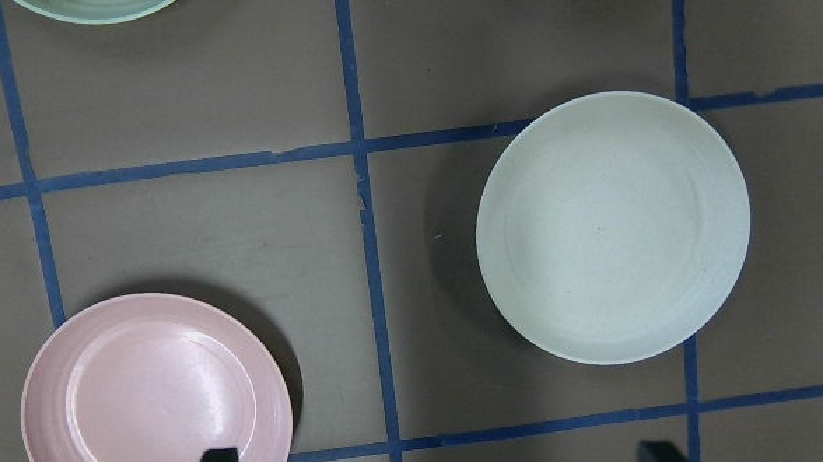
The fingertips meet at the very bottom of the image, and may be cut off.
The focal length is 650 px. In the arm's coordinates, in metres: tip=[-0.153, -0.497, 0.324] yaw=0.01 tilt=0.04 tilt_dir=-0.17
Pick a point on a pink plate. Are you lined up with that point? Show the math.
Pink plate: at (147, 381)
Spot straight below the gripper: (386, 249)
Error right in the image ≈ -0.188 m
Error up in the image ≈ -0.099 m
Image right, in the arm's axes = (cos(yaw), sin(yaw)) = (cos(0.01), sin(0.01)) = (1.000, 0.010)
Image up, in the arm's axes = (-sin(yaw), cos(yaw)) = (-0.010, 1.000)
Move = error right · image right + error up · image up = -0.188 · (1.000, 0.010) + (-0.099) · (-0.010, 1.000) = (-0.187, -0.101) m
Target = tip + move = (-0.153, -0.497) + (-0.187, -0.101) = (-0.340, -0.598) m
Length of the move = √((-0.187)² + (-0.101)²) = 0.213 m
Lined up (within 0.02 m)? 0.213 ≥ 0.02, so no
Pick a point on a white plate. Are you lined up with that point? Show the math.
White plate: at (613, 223)
Spot straight below the gripper: (386, 249)
Error right in the image ≈ 0.172 m
Error up in the image ≈ 0.016 m
Image right, in the arm's axes = (cos(yaw), sin(yaw)) = (cos(0.01), sin(0.01)) = (1.000, 0.010)
Image up, in the arm's axes = (-sin(yaw), cos(yaw)) = (-0.010, 1.000)
Move = error right · image right + error up · image up = 0.172 · (1.000, 0.010) + 0.016 · (-0.010, 1.000) = (0.172, 0.018) m
Target = tip + move = (-0.153, -0.497) + (0.172, 0.018) = (0.019, -0.479) m
Length of the move = √(0.172² + 0.018²) = 0.173 m
Lined up (within 0.02 m)? 0.173 ≥ 0.02, so no
